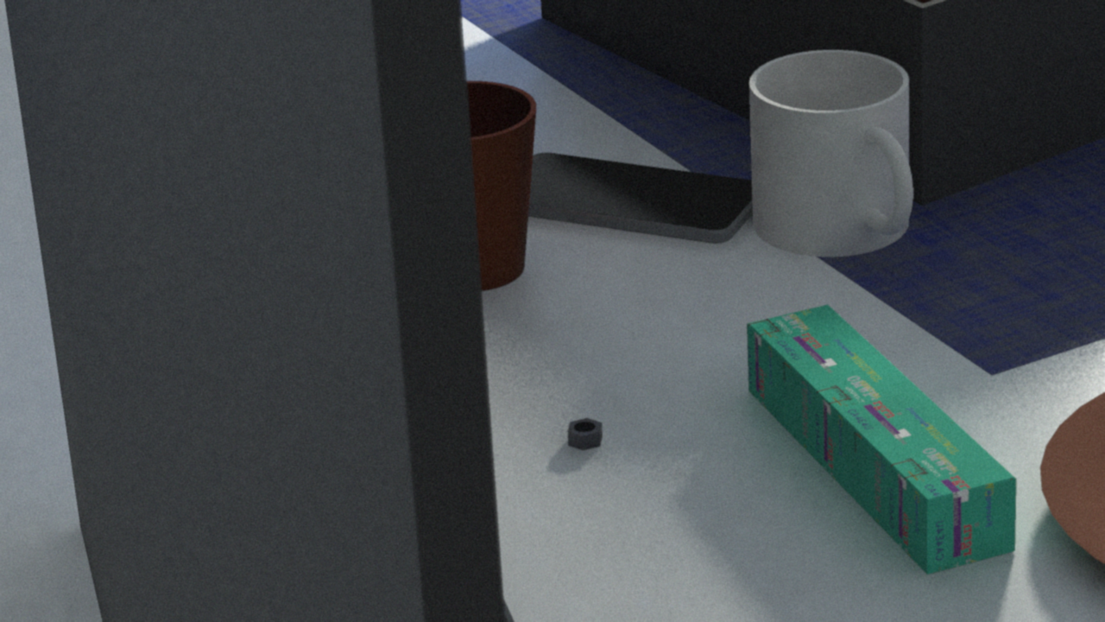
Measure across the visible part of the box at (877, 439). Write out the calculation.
True span ≈ 5.9 cm
Opposite edges: (836, 480), (925, 394)
Apparent span = √((925 - 836)² + (480 - 394)²) = 124 px
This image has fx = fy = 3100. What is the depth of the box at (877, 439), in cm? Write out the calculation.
Distance from the camera = focal length · true span / apparent span = 3100 · 5.9 / 124 = 147.5 cm
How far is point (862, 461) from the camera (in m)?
1.450
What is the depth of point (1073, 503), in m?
1.431
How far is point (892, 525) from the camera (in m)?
1.434
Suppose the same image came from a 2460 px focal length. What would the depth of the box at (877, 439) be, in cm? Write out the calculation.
Distance from the camera = focal length · true span / apparent span = 2460 · 5.9 / 124 = 117.0 cm
